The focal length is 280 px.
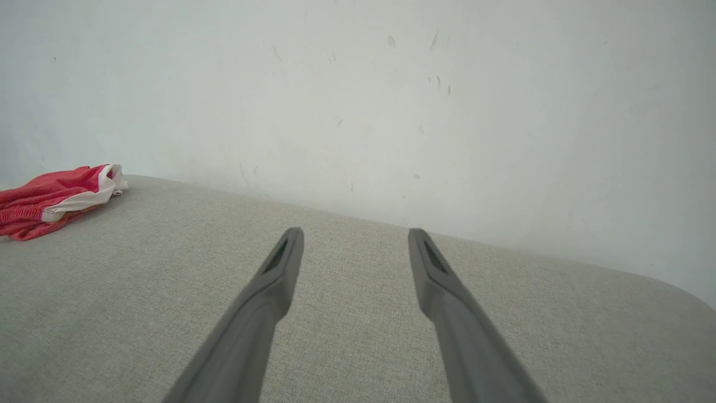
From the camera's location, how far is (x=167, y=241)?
13.78 inches

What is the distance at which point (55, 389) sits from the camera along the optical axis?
0.196 meters

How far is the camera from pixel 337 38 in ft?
1.438

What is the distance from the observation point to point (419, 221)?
557mm

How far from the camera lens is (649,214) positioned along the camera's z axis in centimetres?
42.3

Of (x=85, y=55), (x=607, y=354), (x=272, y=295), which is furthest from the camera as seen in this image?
(x=85, y=55)

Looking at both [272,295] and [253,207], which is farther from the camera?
[253,207]

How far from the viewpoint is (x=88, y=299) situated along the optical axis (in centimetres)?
26.4

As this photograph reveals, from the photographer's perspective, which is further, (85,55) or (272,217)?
(85,55)

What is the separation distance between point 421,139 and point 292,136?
251 mm

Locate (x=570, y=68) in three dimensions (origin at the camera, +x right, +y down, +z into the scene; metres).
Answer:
(0.292, -0.179, 0.366)

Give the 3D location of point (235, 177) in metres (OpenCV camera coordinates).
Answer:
(-0.284, -0.054, 0.652)

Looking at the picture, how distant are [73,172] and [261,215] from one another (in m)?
0.316

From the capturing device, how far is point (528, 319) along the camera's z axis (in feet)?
0.921

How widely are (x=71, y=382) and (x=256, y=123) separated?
0.468m

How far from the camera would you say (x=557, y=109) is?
39.4 centimetres

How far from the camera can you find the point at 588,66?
359mm

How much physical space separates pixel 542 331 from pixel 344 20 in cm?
48.0

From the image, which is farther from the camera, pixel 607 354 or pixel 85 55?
pixel 85 55

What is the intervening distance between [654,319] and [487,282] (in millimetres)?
193

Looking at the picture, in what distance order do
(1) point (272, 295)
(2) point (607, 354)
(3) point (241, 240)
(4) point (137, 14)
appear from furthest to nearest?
(4) point (137, 14)
(3) point (241, 240)
(2) point (607, 354)
(1) point (272, 295)

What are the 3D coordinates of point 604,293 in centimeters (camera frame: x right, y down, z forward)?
(31.0, 11.6, 33.3)

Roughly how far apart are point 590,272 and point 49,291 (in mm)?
644
